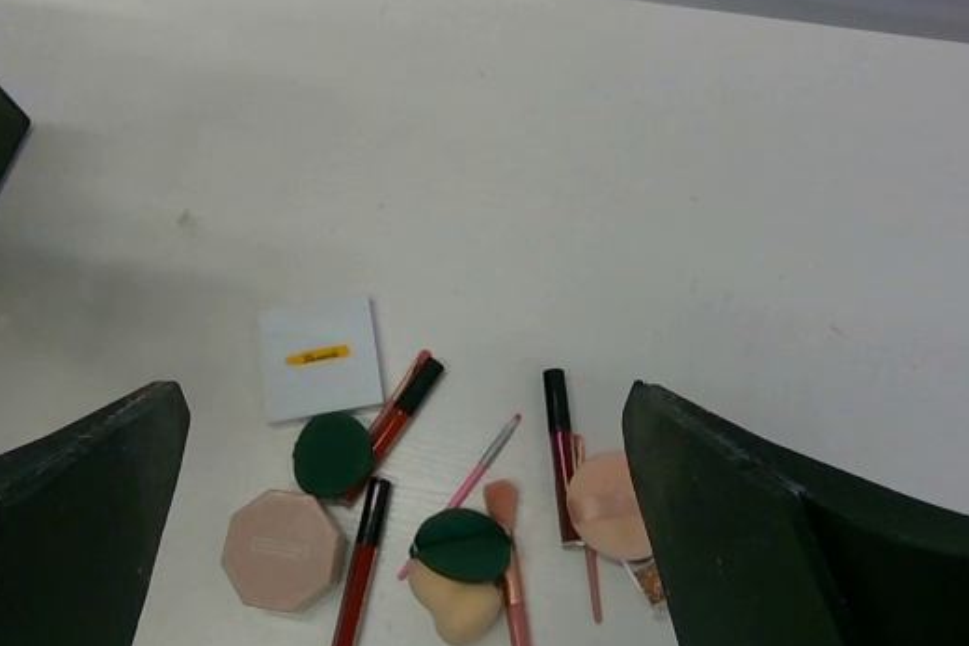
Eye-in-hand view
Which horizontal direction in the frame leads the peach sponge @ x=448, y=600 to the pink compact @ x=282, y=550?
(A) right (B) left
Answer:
(B)
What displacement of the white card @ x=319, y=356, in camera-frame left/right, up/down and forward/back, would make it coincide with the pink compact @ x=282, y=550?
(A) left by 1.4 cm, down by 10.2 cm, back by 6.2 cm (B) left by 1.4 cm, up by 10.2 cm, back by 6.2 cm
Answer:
(A)
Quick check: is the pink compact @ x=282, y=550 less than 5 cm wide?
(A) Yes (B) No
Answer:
(B)
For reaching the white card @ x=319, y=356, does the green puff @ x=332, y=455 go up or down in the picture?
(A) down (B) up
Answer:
(B)
